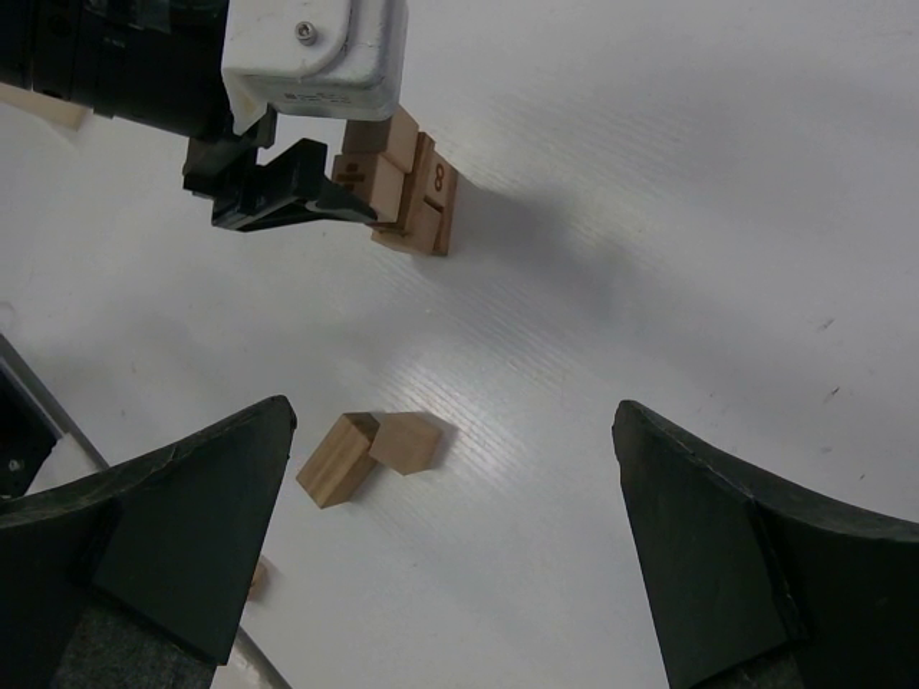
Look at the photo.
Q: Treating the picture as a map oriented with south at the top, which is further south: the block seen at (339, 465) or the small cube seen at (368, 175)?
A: the small cube
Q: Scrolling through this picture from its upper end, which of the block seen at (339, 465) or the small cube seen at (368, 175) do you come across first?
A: the small cube
